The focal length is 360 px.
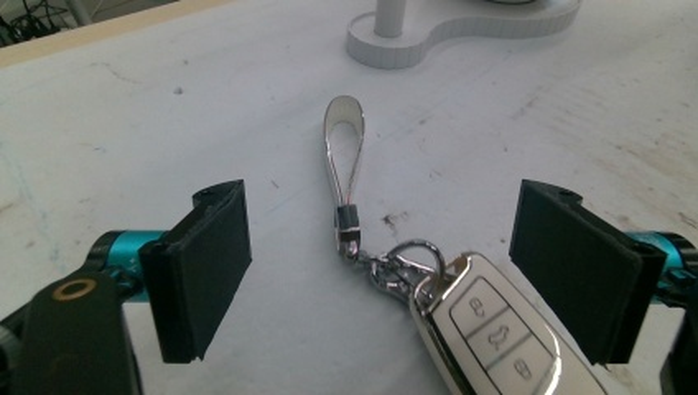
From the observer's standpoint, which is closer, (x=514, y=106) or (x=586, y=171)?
(x=586, y=171)

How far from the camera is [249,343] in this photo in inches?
4.80

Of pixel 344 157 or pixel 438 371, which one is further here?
pixel 344 157

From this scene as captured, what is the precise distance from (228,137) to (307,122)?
44mm

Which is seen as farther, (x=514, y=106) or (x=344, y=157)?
(x=514, y=106)

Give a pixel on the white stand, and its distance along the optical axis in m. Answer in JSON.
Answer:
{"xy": [428, 41], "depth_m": 0.255}

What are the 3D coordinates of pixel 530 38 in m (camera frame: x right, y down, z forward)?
(0.148, -0.127, 0.285)

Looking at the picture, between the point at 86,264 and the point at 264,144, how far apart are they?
12.2 cm

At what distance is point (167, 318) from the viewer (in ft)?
0.23

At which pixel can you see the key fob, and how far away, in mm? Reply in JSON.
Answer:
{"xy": [494, 338], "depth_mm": 112}

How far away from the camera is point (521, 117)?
0.709 feet

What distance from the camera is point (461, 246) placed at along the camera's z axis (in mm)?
153

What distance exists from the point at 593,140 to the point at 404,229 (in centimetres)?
13.6

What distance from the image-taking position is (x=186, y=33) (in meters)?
0.27

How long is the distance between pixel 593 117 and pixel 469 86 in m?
0.08

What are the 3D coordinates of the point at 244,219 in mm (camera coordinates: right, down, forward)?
(-28, 6, 98)

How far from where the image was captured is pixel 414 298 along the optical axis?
12.7cm

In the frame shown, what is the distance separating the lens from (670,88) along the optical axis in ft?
0.81

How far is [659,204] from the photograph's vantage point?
175 millimetres
